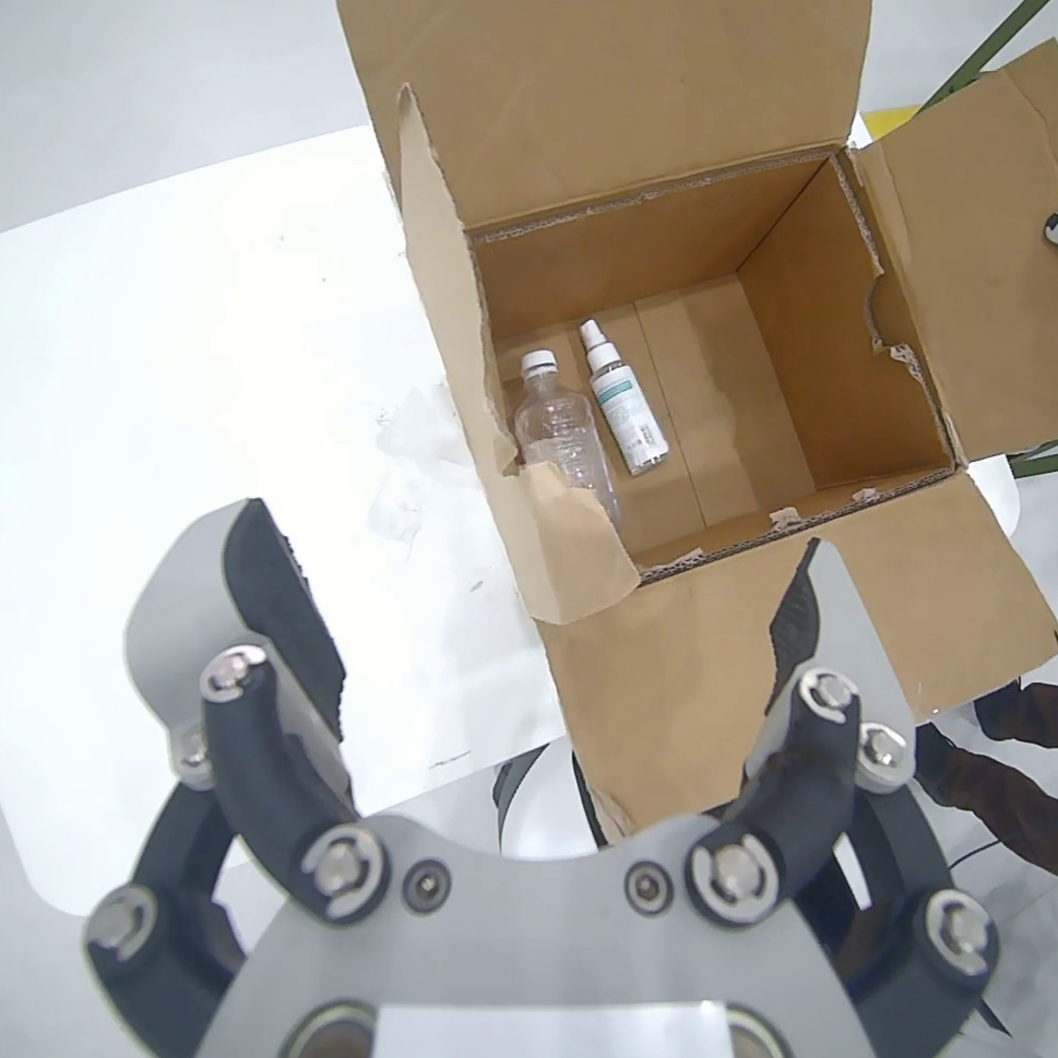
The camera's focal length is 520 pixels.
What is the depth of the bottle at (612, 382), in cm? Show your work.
Real size ≈ 13.9 cm
Edge pixels: (584, 322), (652, 466)
Apparent size = √((652 − 584)² + (466 − 322)²) = 159 px
Distance = focal length × real size ÷ apparent size = 520 × 13.9 ÷ 159 = 45.5 cm
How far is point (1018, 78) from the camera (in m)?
0.271
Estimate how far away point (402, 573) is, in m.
0.448
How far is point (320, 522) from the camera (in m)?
0.443
